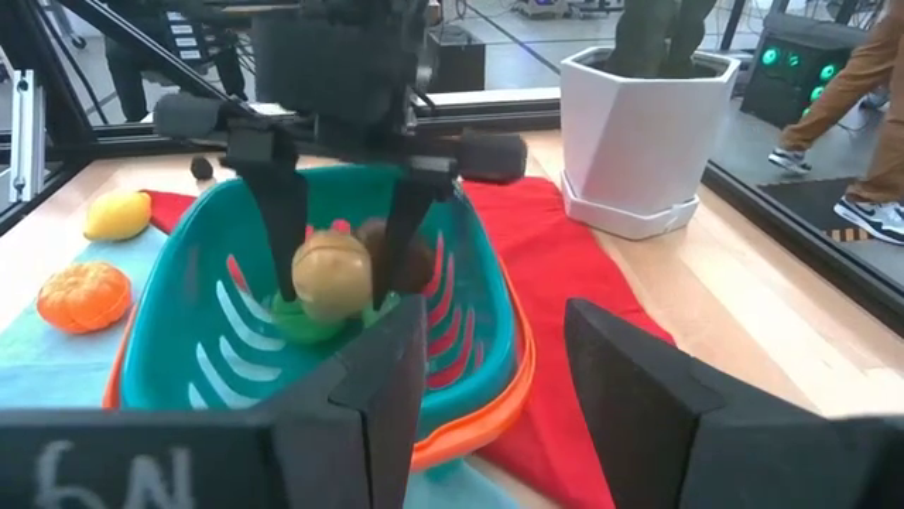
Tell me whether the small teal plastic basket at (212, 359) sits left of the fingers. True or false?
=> True
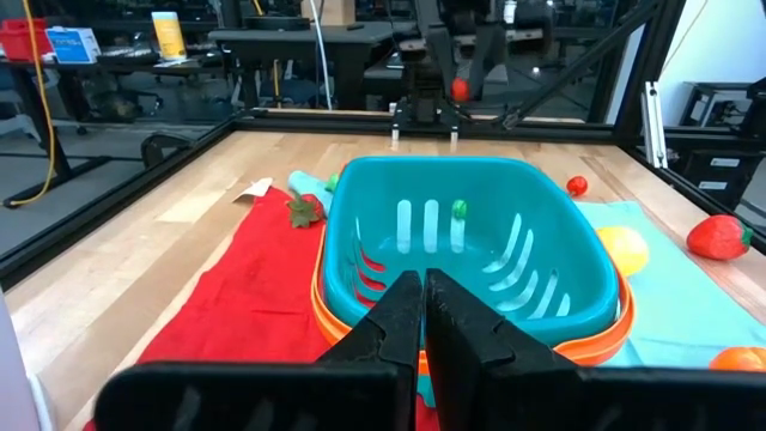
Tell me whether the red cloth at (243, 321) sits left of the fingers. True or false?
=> True
